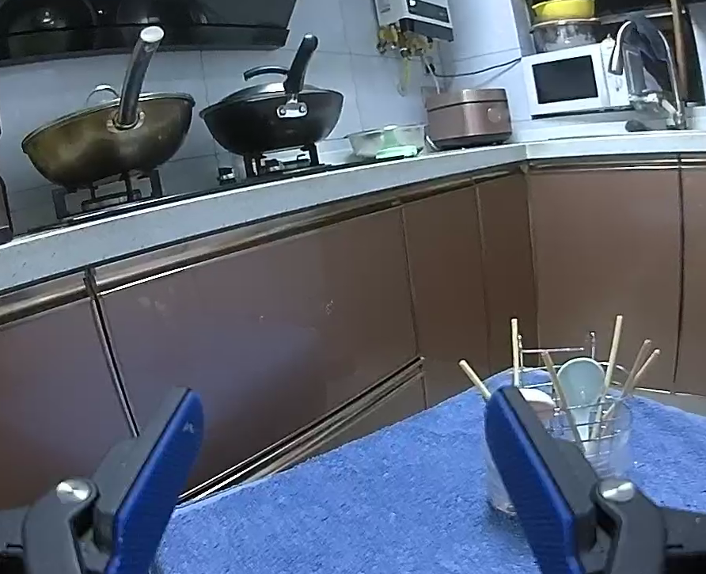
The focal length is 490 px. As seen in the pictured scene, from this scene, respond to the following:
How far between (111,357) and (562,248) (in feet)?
3.896

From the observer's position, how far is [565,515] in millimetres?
75

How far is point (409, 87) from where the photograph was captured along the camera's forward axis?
178.6cm

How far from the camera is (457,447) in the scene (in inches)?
22.74

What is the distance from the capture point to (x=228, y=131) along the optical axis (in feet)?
3.134

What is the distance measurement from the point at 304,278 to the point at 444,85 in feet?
5.033

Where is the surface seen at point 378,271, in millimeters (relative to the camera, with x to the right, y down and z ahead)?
(45, -26, 853)

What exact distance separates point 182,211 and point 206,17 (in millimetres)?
794

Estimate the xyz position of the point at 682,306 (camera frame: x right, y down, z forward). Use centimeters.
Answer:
(88.1, 6.2, 108.1)

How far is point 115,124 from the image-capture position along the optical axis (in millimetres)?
635

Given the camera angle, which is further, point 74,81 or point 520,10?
point 520,10

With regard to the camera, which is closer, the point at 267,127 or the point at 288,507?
the point at 288,507

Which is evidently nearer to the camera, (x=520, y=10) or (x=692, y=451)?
(x=692, y=451)

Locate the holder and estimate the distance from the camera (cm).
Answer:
(598,443), 38.9 cm

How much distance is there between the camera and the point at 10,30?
732 mm

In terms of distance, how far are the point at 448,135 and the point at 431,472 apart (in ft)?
4.605

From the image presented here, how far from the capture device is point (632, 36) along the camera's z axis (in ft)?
3.940

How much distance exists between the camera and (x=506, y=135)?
64.91 inches
